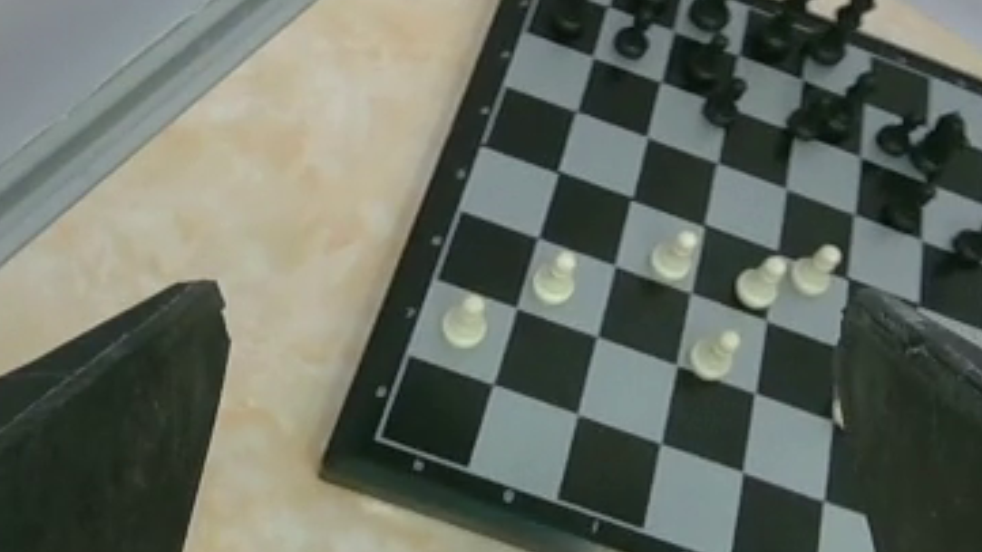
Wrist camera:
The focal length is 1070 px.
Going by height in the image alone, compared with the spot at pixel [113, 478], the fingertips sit higher.
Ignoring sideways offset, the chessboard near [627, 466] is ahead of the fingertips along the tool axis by 81 mm.
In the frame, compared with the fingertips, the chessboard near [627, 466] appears lower.
